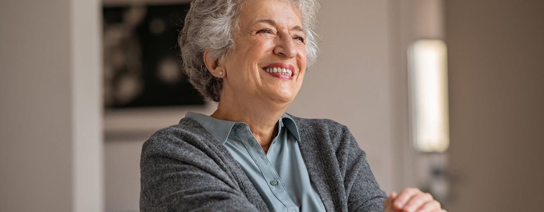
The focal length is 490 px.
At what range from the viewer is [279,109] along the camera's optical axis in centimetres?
135

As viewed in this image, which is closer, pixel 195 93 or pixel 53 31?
pixel 53 31

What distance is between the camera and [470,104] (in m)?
3.58

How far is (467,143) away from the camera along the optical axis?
11.8ft

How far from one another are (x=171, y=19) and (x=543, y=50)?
2626 millimetres

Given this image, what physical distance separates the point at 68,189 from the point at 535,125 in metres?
2.73

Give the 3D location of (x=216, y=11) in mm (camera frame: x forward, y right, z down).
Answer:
(1412, -158, -269)

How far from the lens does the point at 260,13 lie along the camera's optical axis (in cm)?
138

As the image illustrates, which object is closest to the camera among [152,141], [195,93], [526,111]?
[152,141]

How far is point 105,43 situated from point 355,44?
2.00 m

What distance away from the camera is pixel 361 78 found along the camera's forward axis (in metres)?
3.58

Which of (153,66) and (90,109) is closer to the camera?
(90,109)

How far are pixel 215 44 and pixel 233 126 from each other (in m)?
0.25

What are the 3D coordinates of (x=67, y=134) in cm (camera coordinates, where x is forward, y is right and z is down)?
(250, -103, 14)

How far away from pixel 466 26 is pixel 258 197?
9.68 ft

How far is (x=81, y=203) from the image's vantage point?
101 inches

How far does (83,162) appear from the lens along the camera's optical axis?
102 inches

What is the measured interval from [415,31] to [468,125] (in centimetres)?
78

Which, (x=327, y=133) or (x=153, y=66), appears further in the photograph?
(x=153, y=66)

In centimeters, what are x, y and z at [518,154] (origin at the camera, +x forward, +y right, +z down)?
(318, 158, 31)

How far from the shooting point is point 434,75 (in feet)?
13.8

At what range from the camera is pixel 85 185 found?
2611mm

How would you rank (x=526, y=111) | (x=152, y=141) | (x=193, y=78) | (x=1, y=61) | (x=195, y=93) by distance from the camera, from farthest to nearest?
(x=195, y=93), (x=526, y=111), (x=1, y=61), (x=193, y=78), (x=152, y=141)
